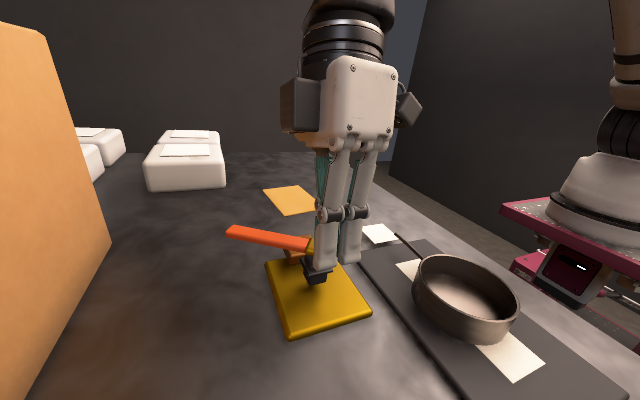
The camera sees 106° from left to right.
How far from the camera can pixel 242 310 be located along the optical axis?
285 mm

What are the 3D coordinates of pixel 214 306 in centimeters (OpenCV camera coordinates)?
(-12.5, 12.6, 28.7)

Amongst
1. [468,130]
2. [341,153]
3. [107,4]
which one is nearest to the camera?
[341,153]

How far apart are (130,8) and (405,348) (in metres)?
2.188

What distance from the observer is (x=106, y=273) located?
1.038 ft

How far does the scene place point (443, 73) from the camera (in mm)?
2364

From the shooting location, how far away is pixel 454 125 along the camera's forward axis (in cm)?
230.3

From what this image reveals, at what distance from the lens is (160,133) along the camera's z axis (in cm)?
180.9

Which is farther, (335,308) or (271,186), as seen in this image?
(271,186)

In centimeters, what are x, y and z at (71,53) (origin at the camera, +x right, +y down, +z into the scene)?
(-149.9, -88.4, 146.4)

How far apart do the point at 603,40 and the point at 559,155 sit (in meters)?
0.661

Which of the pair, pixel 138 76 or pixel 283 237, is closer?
pixel 283 237

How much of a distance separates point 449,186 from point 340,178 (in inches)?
100.97

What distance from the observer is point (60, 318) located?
237 mm

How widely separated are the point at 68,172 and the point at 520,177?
7.837 ft

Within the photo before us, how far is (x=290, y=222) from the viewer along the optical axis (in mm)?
476

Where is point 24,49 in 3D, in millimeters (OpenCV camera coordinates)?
(-270, -138, 222)

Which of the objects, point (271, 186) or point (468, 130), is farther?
point (468, 130)

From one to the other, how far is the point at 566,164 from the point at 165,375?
7.414ft

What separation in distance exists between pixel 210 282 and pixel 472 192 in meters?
2.422

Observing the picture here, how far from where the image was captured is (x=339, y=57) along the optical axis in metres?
0.156

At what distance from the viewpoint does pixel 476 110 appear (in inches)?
82.68

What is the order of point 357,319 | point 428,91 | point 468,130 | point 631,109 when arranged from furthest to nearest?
point 428,91
point 468,130
point 631,109
point 357,319
